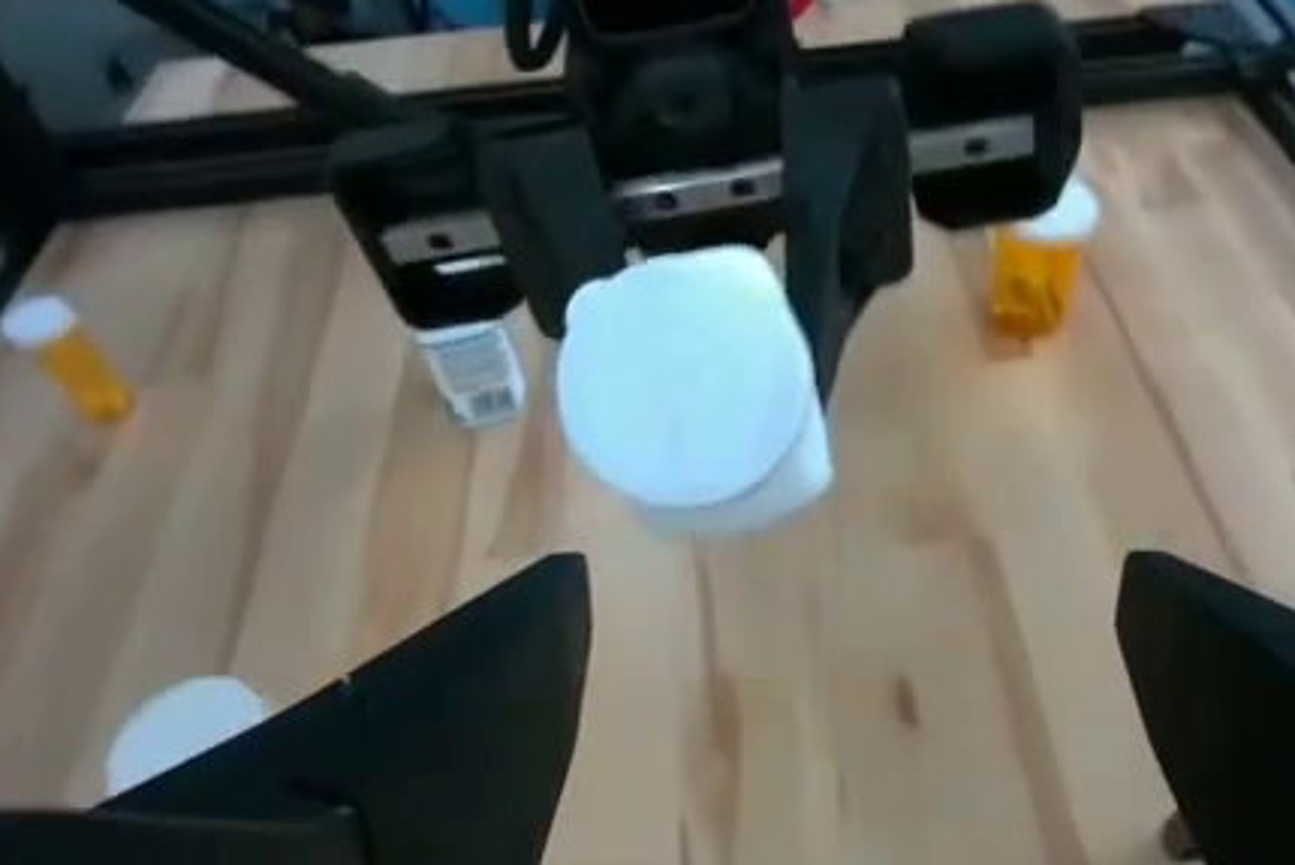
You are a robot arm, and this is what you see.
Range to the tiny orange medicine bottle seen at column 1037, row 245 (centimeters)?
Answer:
43.8cm
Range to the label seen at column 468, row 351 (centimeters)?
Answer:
42.2cm
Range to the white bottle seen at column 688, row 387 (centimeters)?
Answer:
14.8cm
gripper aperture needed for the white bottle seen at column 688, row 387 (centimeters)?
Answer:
3.8cm
